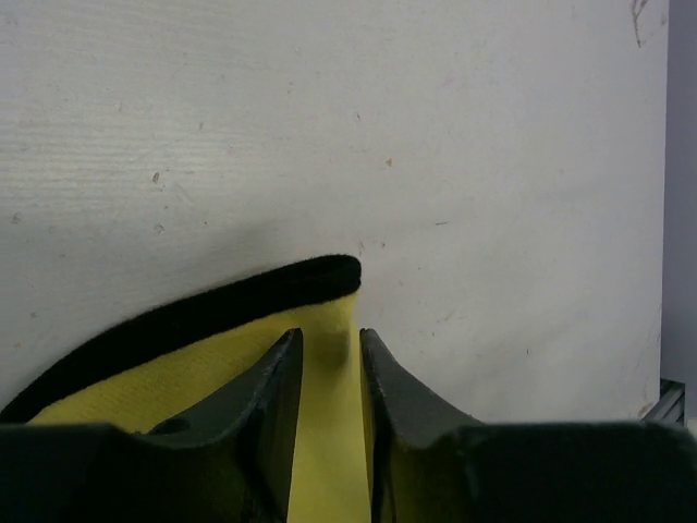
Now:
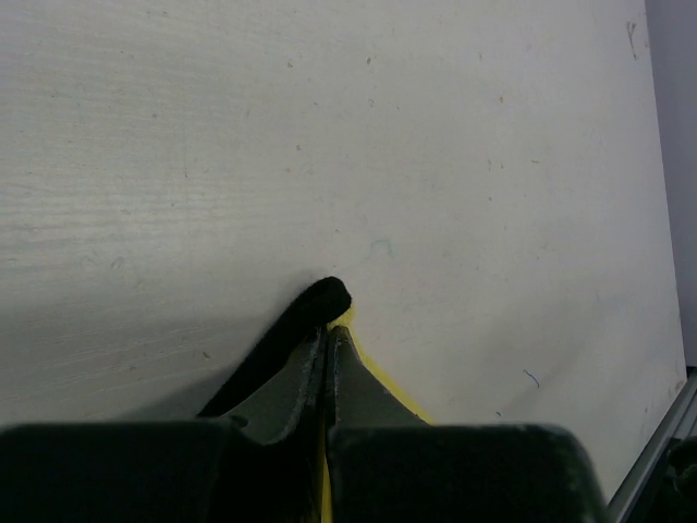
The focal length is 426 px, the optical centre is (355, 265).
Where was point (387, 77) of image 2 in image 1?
[186, 190]
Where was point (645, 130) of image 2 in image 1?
[641, 133]
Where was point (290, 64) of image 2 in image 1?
[16, 220]
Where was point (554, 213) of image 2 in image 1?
[468, 274]
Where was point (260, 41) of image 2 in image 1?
out of view
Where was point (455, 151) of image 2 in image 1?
[302, 248]
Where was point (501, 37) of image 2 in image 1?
[398, 82]
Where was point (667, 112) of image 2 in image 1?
[682, 102]
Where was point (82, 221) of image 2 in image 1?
out of view
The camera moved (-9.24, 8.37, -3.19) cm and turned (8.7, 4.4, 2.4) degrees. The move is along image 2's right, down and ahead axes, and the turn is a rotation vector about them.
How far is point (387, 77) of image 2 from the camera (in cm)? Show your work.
Same point in image 1: (186, 190)
Lens distortion: small
With the camera's turn undone = (186, 190) rotated by (-8.7, -4.4, -2.4) degrees = (148, 262)
Shift in x = 148 − 387 = -239 px
Pixels from centre = 148 − 355 = -207 px
Depth = (focal length × move right − pixels from centre × move ahead) ÷ shift = (426 × (-9.24) − (-207) × (-3.19)) ÷ (-239) = (-3936.24 − 660.33) ÷ (-239) = -4596.57 ÷ (-239) = 19.2 cm
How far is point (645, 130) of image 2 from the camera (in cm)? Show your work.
Same point in image 1: (641, 133)
Lens distortion: small
With the camera's turn undone = (641, 133) rotated by (-8.7, -4.4, -2.4) degrees = (583, 195)
Shift in y = 195 − 130 = 65 px
Pixels from centre = 195 − 265 = -70 px
Depth = (focal length × move down − pixels from centre × move ahead) ÷ shift = (426 × 8.37 − (-70) × (-3.19)) ÷ 65 = (3565.62 − 223.3) ÷ 65 = 3342.32 ÷ 65 = 51.4 cm
